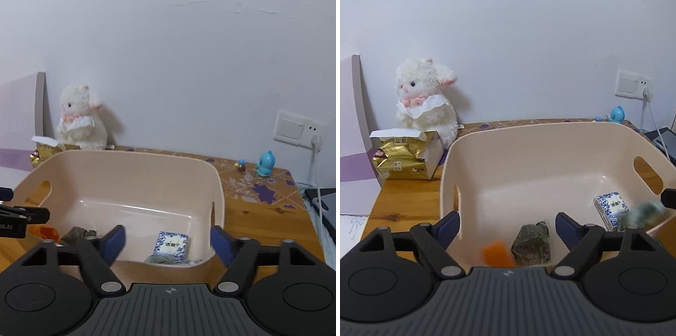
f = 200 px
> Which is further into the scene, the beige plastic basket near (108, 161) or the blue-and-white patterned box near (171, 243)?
the beige plastic basket
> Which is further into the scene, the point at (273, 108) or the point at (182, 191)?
the point at (273, 108)
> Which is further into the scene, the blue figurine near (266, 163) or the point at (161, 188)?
the blue figurine near (266, 163)
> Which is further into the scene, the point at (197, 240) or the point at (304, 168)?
the point at (304, 168)
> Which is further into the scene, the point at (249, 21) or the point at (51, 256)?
the point at (249, 21)
